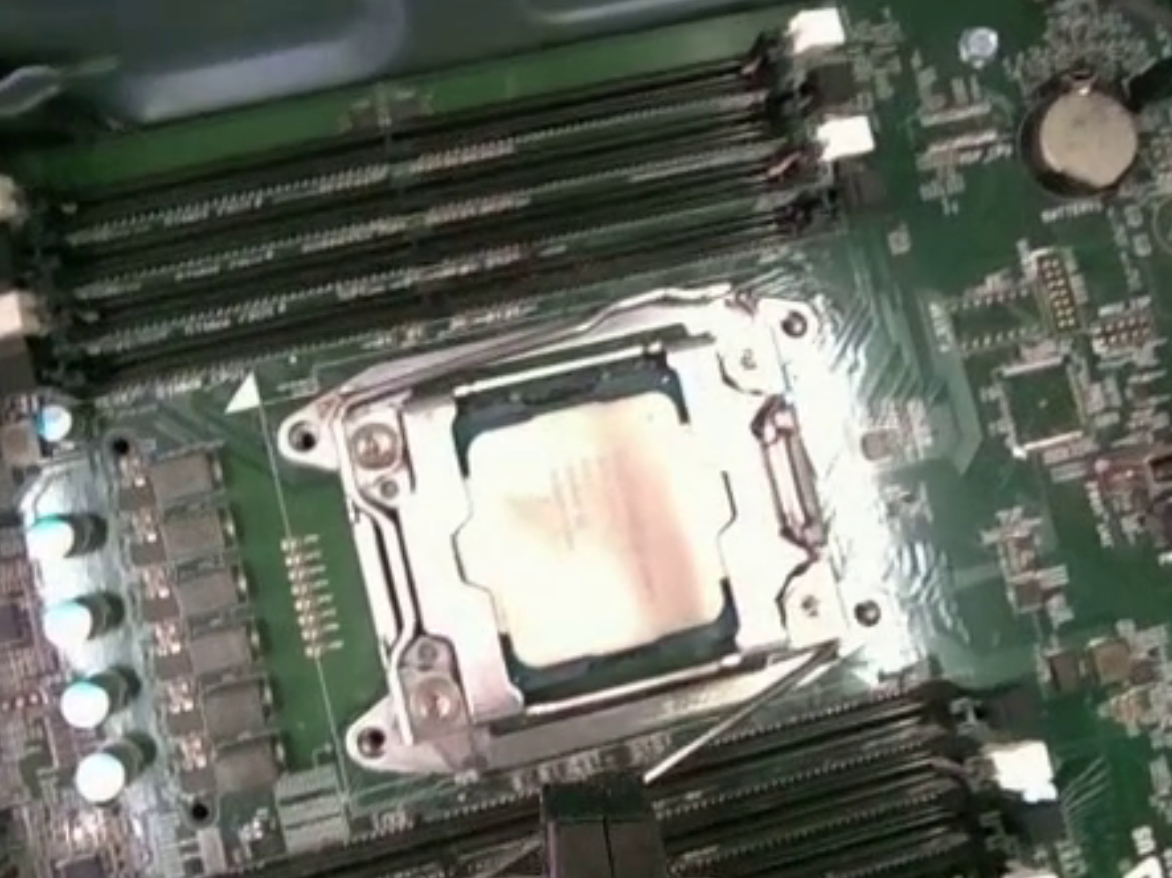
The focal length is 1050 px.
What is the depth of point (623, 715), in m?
0.189
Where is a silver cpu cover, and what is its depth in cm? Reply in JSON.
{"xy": [583, 506], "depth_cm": 18.6}
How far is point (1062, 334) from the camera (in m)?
0.206
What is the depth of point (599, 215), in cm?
19.7
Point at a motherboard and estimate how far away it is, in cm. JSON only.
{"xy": [218, 501], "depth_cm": 18.8}
